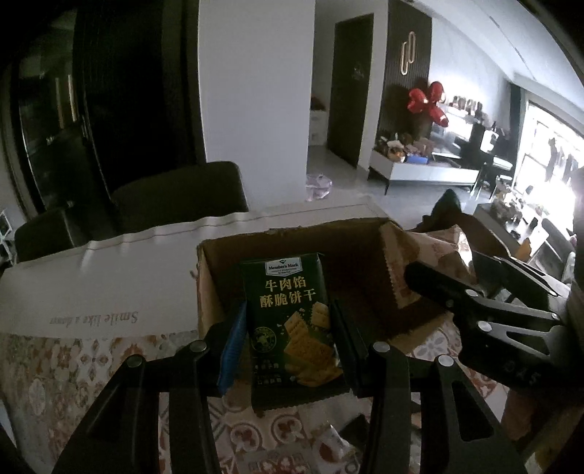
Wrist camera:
**Edge to edge, how wide is the green cracker packet in centimetres? Just the number.**
4.0

**Work out how far the green cracker packet is from the camera's viewpoint. Give it in centimetres. Just the number.**
9.8

